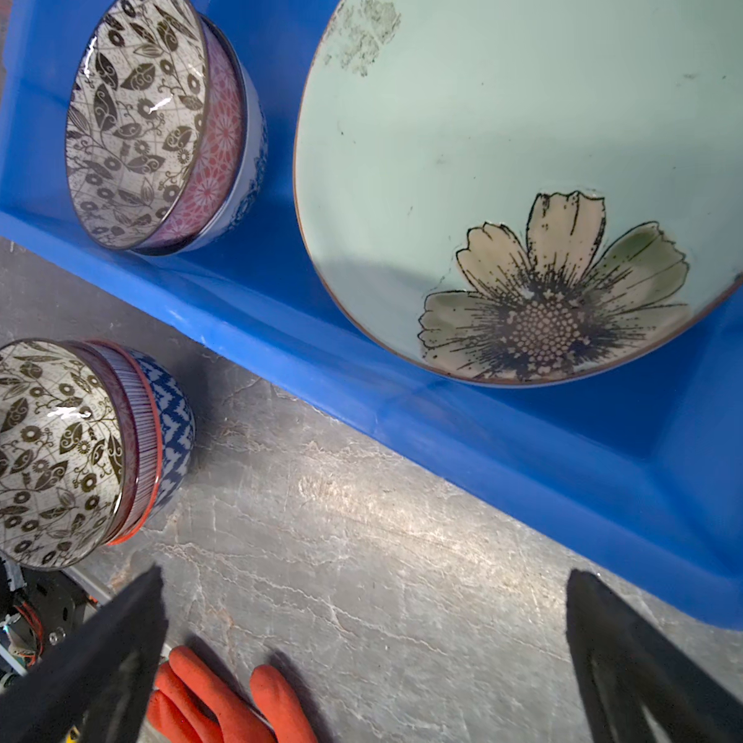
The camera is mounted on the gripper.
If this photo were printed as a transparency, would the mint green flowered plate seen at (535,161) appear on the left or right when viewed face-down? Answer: Left.
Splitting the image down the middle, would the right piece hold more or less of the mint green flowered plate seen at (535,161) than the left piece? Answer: More.
